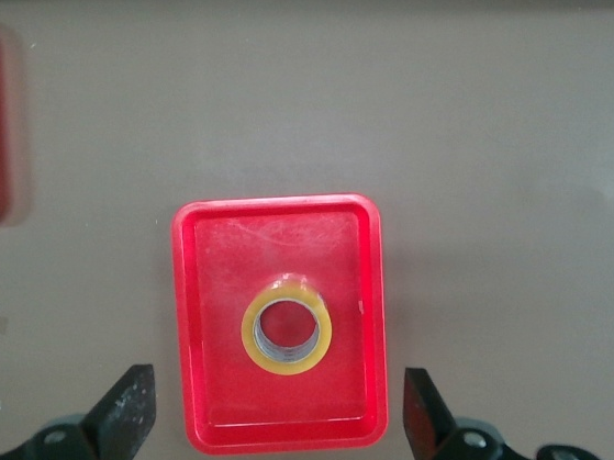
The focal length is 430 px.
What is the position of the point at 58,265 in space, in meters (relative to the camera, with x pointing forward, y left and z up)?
(0.575, 0.336, -0.047)

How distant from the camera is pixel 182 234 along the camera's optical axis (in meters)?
0.55

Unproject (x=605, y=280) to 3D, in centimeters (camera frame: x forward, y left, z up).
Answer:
(58.0, -41.4, -7.0)

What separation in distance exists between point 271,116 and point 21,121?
33.4 centimetres

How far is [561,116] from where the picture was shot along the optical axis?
56.6cm

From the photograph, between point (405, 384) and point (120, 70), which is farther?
point (120, 70)

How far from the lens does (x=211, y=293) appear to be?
578 millimetres

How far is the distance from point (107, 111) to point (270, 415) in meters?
0.47

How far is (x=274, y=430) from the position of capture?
1.899 ft

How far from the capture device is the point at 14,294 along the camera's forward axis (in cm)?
57.7

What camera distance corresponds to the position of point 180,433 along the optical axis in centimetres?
59.1

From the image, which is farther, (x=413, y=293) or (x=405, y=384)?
(x=413, y=293)

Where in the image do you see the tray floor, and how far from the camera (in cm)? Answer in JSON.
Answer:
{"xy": [209, 322], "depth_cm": 58.0}

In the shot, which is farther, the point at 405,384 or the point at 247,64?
the point at 247,64

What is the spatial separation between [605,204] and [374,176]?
323mm

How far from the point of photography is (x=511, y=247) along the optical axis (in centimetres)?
57.7

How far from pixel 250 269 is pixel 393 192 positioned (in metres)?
0.22

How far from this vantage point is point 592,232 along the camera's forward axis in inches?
22.67
